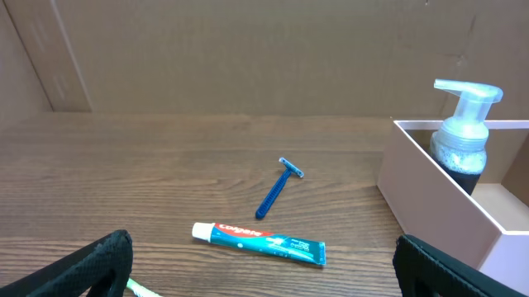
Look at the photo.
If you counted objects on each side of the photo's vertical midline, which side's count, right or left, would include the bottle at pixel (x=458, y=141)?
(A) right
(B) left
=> A
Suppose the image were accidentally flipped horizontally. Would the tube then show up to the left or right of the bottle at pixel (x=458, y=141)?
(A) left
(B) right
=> B
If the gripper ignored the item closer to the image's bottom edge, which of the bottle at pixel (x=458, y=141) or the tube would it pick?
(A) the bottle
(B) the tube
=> A
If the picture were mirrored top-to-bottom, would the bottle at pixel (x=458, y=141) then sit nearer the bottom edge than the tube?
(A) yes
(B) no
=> A
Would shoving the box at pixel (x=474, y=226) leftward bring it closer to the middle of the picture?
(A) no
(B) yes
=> B
